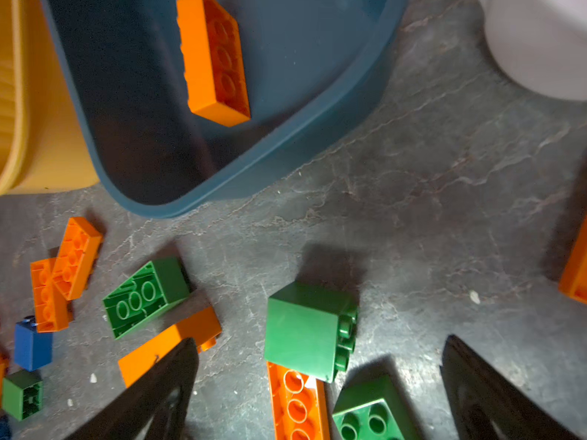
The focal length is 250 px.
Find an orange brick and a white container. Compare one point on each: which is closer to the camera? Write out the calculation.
Orange brick: at (210, 46), depth ≈ 14.0 cm
White container: at (578, 46), depth ≈ 7.2 cm
Compare the depths: 7.2 < 14.0
Answer: white container
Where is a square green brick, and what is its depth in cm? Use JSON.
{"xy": [22, 386], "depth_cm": 25.5}
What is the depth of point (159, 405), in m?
0.07
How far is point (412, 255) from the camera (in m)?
0.14
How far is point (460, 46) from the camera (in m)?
0.12
